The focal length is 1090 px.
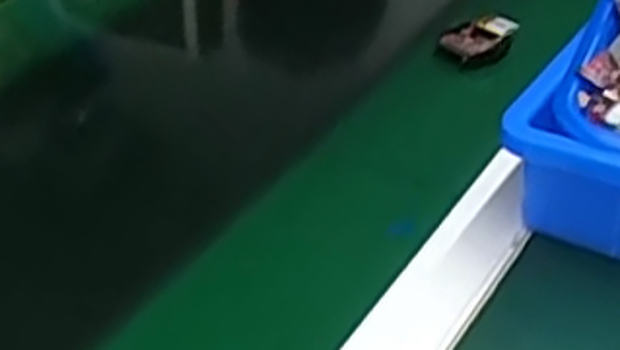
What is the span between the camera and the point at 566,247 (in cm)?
55.0

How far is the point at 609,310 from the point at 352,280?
0.394ft

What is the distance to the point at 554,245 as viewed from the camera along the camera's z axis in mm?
551

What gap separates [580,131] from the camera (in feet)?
1.673

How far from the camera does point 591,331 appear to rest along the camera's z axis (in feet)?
1.691

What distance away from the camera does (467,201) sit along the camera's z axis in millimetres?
572

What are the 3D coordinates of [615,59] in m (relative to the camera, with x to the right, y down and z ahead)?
(0.148, -0.057, 0.540)

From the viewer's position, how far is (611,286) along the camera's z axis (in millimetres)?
541

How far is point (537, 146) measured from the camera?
510mm

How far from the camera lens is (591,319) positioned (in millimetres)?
522

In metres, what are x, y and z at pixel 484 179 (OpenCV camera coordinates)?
(0.088, 0.002, 0.563)

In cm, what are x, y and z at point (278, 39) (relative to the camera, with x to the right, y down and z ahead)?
(-5.5, -24.0, 193.0)

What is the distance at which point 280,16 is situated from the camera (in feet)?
6.236
